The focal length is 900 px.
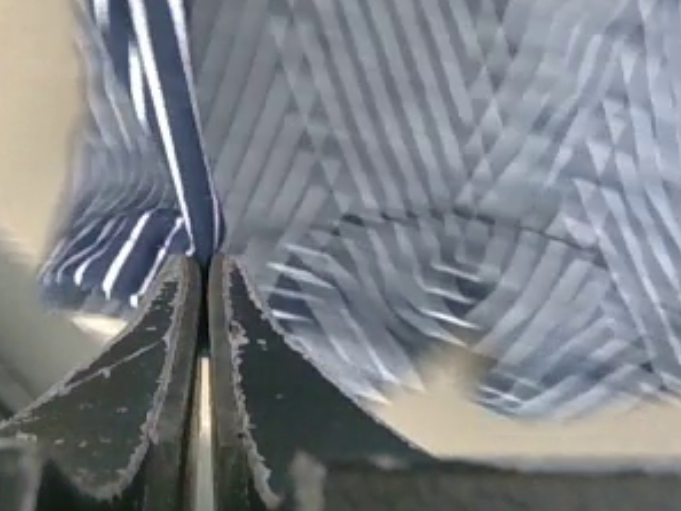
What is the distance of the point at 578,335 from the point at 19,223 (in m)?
0.157

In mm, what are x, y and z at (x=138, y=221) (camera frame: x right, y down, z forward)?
(-53, -9, 231)

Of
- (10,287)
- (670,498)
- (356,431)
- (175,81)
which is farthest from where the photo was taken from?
(10,287)

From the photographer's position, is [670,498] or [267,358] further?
[267,358]

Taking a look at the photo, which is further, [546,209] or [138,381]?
[546,209]

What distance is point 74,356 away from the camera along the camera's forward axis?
0.259m

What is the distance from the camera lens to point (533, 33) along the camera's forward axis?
23.9 centimetres

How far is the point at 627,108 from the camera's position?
244 mm

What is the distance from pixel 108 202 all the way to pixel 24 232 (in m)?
0.029

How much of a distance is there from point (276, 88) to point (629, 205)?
0.324 feet

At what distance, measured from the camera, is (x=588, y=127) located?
24.4 centimetres

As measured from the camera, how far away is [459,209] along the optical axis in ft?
0.810

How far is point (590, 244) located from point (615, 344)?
0.030 m

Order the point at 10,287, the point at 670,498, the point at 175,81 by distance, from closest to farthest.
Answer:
1. the point at 670,498
2. the point at 175,81
3. the point at 10,287

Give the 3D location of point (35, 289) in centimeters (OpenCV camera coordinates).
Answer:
(-8.7, 1.0, 25.0)

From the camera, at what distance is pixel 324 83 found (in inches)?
9.41

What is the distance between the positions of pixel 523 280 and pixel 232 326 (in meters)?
0.154

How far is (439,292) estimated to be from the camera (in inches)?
9.85

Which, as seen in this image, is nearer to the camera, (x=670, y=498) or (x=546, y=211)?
(x=670, y=498)

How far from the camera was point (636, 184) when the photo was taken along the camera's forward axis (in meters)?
0.248

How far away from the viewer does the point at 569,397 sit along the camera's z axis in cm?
26.2

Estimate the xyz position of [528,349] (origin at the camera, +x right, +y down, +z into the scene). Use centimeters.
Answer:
(5.0, 2.5, 25.6)

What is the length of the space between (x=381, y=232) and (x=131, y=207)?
6.7 cm
